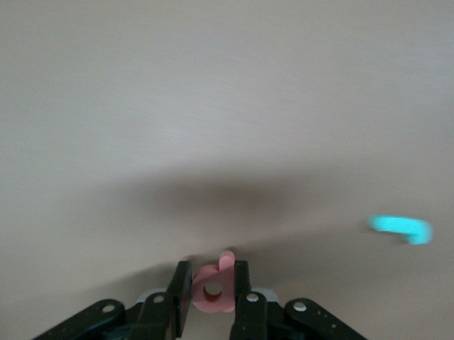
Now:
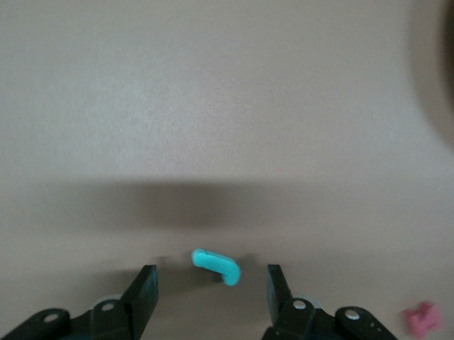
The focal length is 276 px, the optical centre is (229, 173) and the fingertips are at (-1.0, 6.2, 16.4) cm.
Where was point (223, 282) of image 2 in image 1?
[411, 243]
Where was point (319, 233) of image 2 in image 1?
out of view
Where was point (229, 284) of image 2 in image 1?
[420, 243]
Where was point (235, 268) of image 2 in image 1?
[425, 225]
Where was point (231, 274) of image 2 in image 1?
[422, 232]
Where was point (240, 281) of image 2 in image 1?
[434, 238]
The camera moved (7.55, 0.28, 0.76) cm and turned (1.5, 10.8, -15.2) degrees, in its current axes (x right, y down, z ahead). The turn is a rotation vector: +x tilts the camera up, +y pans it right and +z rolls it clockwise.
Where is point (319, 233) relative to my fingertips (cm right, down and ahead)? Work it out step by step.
In image 1: out of view, so can't triangulate
Depth by eye ≈ 19.8 cm
Right of the camera = (x - centre x) · depth / focal length = (319 - 229) · 19.8 / 276 = 6.5 cm
Down from the camera = (y - centre y) · depth / focal length = (233 - 173) · 19.8 / 276 = 4.3 cm
Offset = (right, down, depth) - fingertips = (6.5, 4.3, 19.8) - (-1.0, 6.2, 16.4) = (7.5, -1.9, 3.4) cm
Would the fingertips close on that exact spot? no
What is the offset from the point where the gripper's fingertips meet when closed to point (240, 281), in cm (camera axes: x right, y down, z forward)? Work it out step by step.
In image 1: (434, 238)
Lens distortion: small
With the camera's turn undone = (434, 238) rotated by (-1.5, -10.8, 15.2) degrees = (342, 279)
Parallax in x = 342 - 240 = 102 px
Pixels from centre = 342 - 229 = 113 px
Depth = (focal length · move right - pixels from centre · move ahead) / parallax = (276 · 7.55 - 113 · 0.76) / 102 = (2083.8 - 85.88) / 102 = 1997.92 / 102 = 19.6 cm
Right of the camera = (x - centre x) · depth / focal length = (240 - 229) · 19.6 / 276 = 0.8 cm
Down from the camera = (y - centre y) · depth / focal length = (281 - 173) · 19.6 / 276 = 7.7 cm
Offset = (right, down, depth) - fingertips = (0.8, 7.7, 19.6) - (-1.0, 6.2, 16.4) = (1.8, 1.5, 3.2) cm
Would the fingertips close on that exact spot? no
